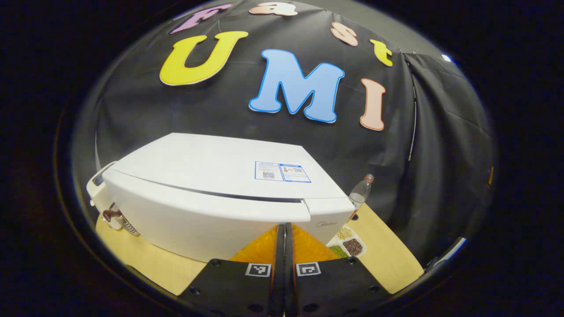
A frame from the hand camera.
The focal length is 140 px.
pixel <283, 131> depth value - 0.509 m.
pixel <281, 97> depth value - 0.467 m.
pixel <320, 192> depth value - 0.196 m.
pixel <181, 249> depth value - 0.170 m.
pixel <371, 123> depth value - 0.562 m.
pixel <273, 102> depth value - 0.461 m.
